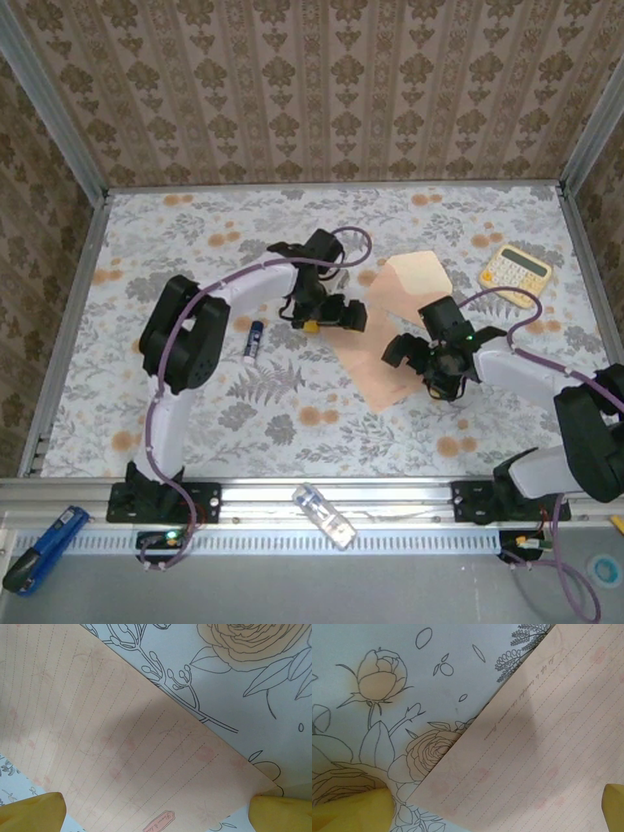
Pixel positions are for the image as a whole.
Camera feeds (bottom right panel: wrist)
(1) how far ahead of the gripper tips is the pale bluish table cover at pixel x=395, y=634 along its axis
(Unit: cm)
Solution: Ignoring sideways offset, the pale bluish table cover at pixel x=395, y=634 is ahead of the fingertips along the gripper's axis by 1.0 cm.
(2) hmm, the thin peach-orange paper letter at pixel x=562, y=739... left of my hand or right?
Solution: The thin peach-orange paper letter at pixel x=562, y=739 is positioned to the gripper's right.
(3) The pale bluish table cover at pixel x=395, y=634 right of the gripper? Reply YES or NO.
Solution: NO
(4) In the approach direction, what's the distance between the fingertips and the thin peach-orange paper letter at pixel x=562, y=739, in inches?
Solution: In the pointing direction, the distance still to close between the jaws and the thin peach-orange paper letter at pixel x=562, y=739 is 1.4 in.
